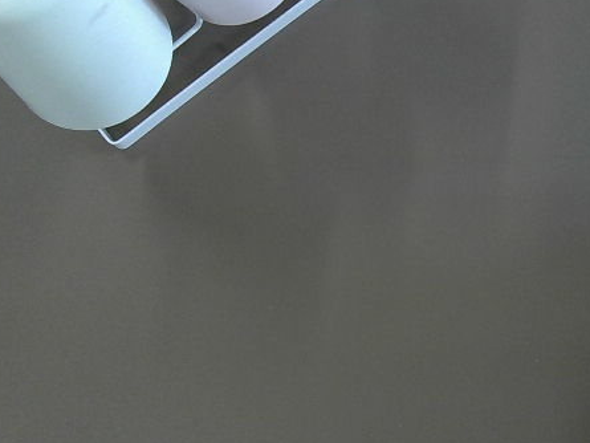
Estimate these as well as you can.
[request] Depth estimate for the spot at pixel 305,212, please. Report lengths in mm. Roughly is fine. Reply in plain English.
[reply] 359mm, roughly.
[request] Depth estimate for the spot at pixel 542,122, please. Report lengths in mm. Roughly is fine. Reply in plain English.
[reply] 355mm, roughly.
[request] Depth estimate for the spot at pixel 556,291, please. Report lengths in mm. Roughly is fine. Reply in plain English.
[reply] 346mm, roughly.
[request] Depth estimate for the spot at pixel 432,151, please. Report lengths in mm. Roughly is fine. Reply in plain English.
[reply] 358mm, roughly.
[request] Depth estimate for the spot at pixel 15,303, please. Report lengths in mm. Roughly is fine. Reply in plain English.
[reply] 364mm, roughly.
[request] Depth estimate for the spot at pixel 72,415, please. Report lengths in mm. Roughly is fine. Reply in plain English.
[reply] 356mm, roughly.
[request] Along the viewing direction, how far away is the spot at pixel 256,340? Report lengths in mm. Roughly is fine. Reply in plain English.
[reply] Around 354mm.
